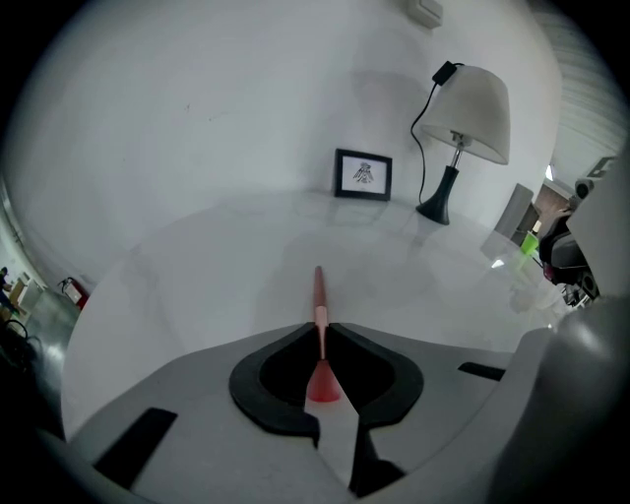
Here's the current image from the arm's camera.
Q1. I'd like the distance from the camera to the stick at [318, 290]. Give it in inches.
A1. Its depth is about 5.3 inches.

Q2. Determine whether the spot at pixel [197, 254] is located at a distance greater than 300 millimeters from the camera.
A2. no

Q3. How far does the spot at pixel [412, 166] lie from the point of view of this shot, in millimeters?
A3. That's 354 millimeters.

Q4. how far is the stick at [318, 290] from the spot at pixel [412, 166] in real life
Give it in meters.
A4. My estimate is 0.444 meters.

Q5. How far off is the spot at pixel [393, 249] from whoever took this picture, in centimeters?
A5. Somewhere near 20.4 centimeters.

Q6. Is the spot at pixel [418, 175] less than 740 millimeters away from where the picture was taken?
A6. yes

